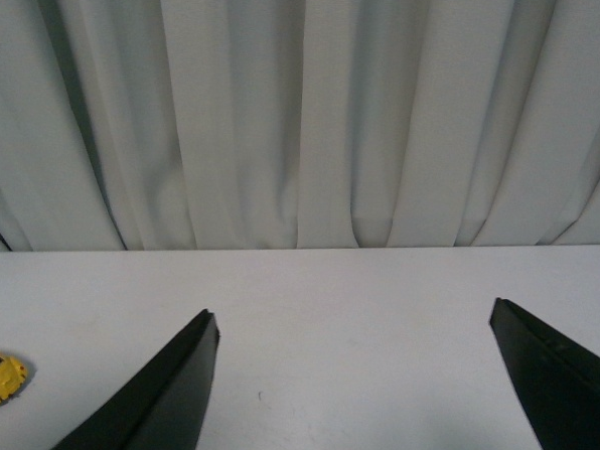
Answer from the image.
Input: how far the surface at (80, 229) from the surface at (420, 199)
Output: 0.477 meters
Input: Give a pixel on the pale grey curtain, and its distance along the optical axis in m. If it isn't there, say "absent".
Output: (314, 108), 0.435 meters
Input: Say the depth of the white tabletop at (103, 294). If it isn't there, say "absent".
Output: 0.515 meters
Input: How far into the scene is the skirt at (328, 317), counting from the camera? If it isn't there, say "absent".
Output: absent
